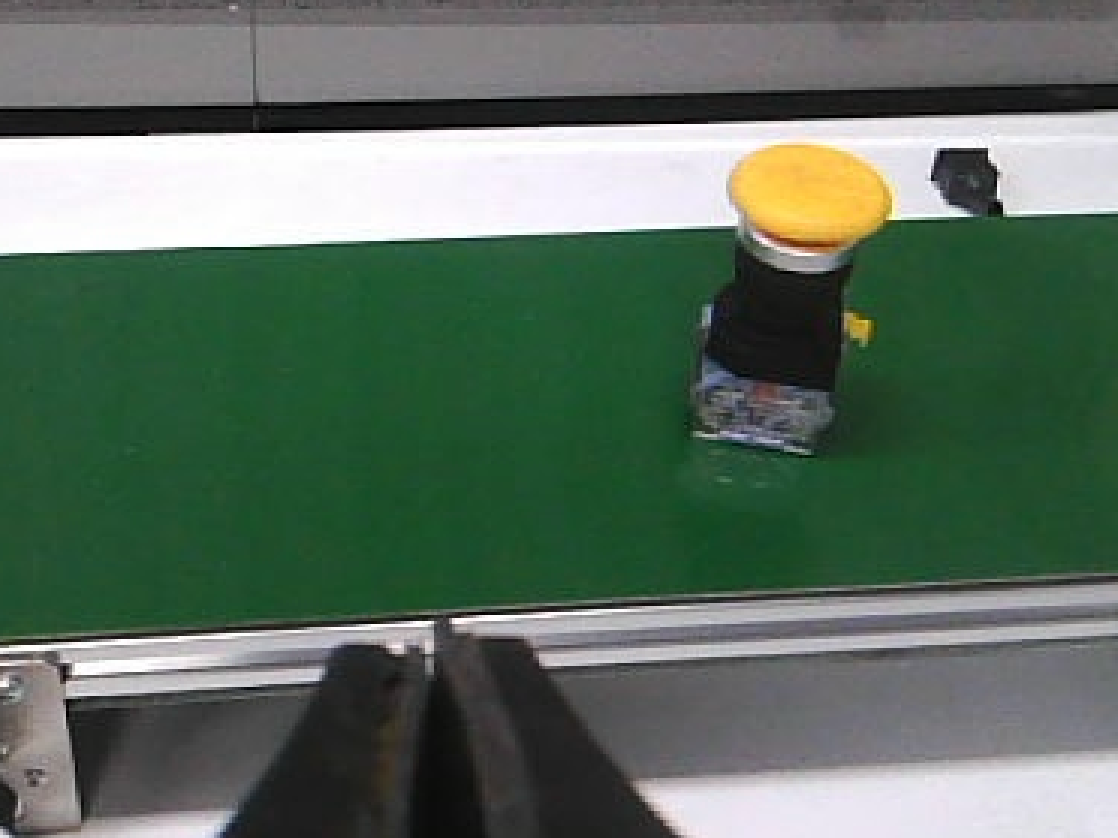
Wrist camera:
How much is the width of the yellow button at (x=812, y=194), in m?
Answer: 0.039 m.
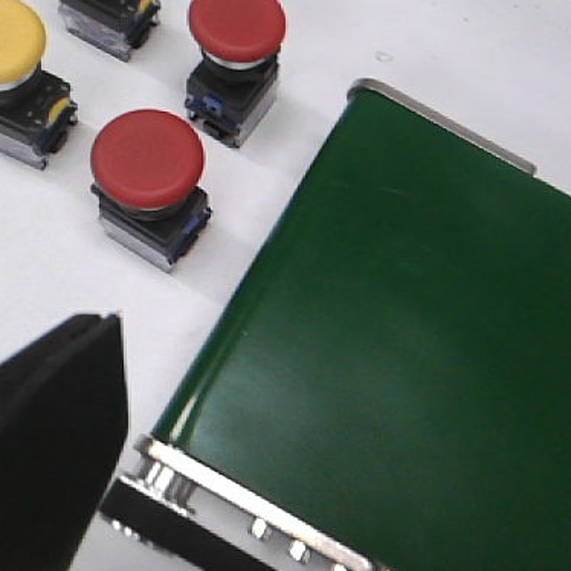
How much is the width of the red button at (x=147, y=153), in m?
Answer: 0.038 m.
